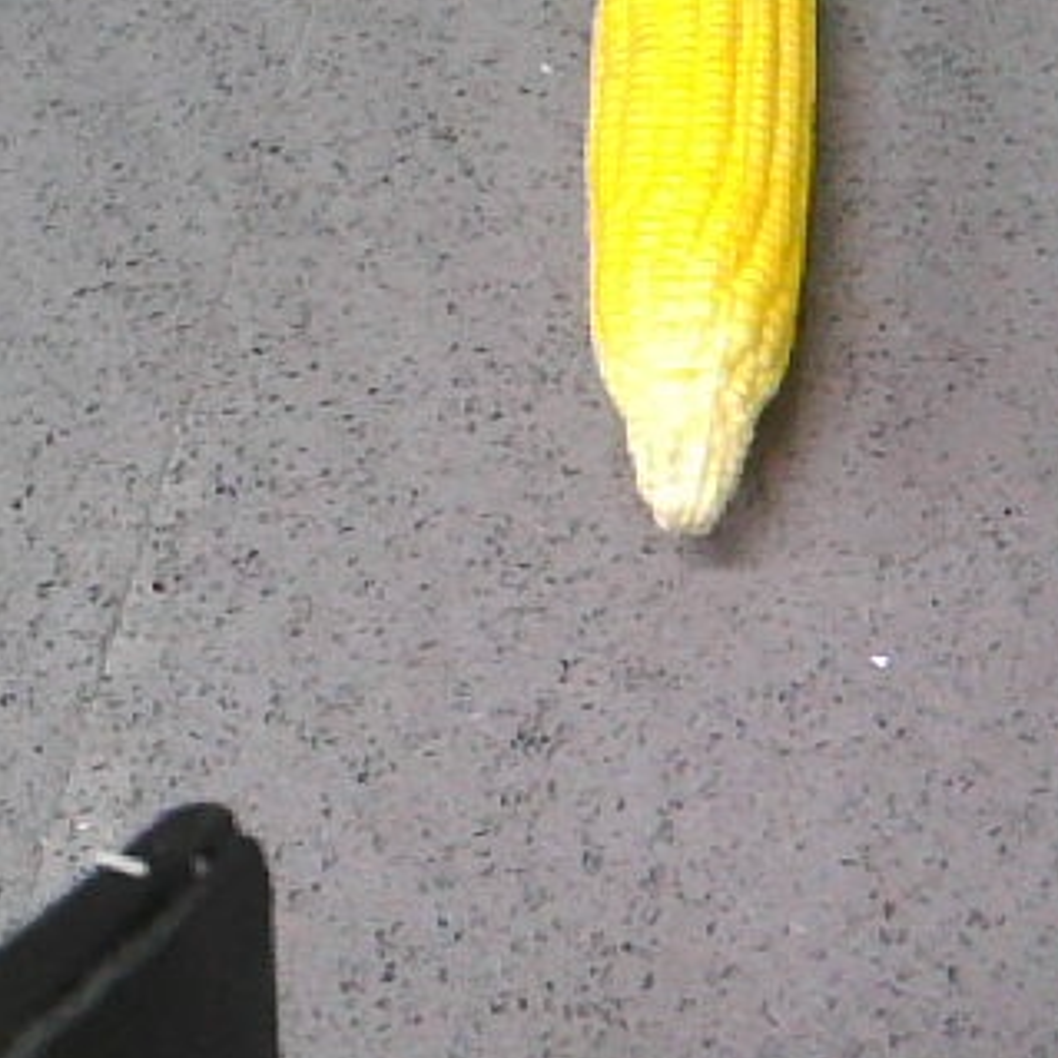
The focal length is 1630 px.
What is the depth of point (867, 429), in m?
0.345
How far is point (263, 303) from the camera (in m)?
0.367
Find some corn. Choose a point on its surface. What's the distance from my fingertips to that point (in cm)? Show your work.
Where the fingertips would meet: pixel (767, 910), depth ≈ 11.7 cm
Corn: pixel (704, 67), depth ≈ 34.5 cm
Ahead = object depth − fingertip depth = 34.5 − 11.7 = 22.8 cm
Right of the fingertips ≈ -0.7 cm
Down from the fingertips ≈ -11.5 cm
Total distance = √(ahead² + right² + down²) = √(22.8² + (-0.7)² + (-11.5)²) = 25.5 cm
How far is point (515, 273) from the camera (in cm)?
37.2
